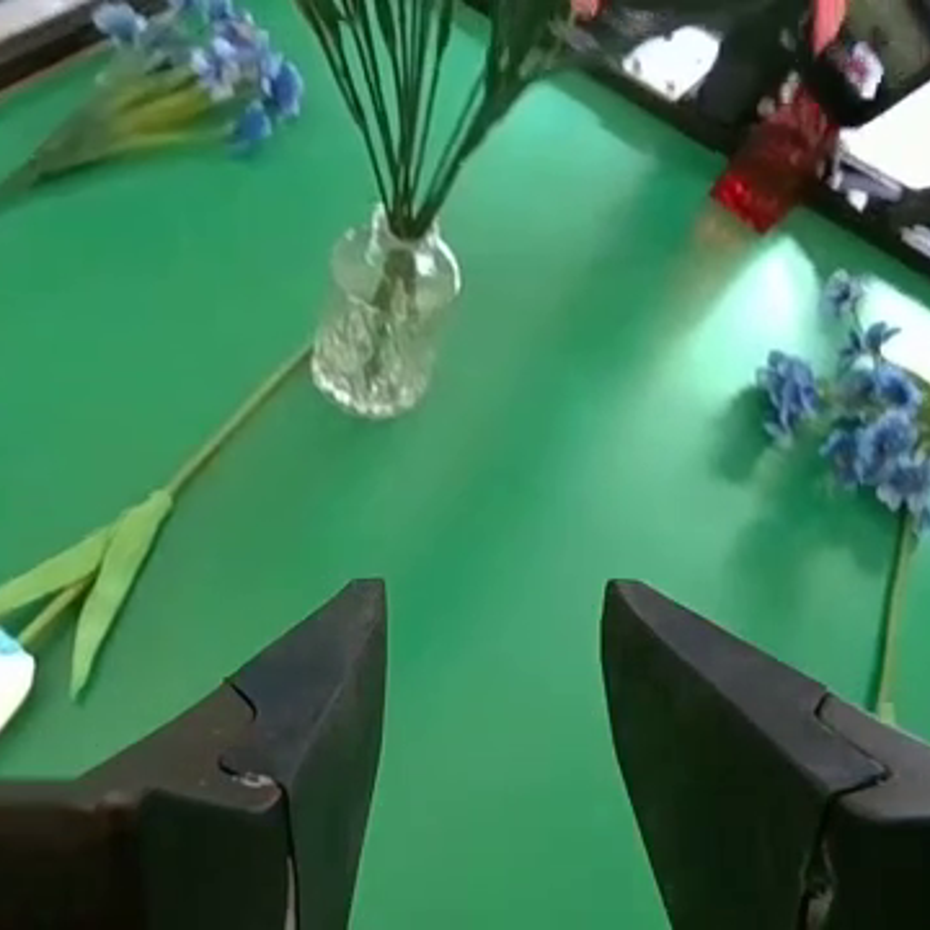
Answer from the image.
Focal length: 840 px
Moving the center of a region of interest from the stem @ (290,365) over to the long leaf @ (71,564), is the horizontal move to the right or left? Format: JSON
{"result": "left"}
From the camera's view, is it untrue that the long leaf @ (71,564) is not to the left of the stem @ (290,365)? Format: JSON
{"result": "yes"}
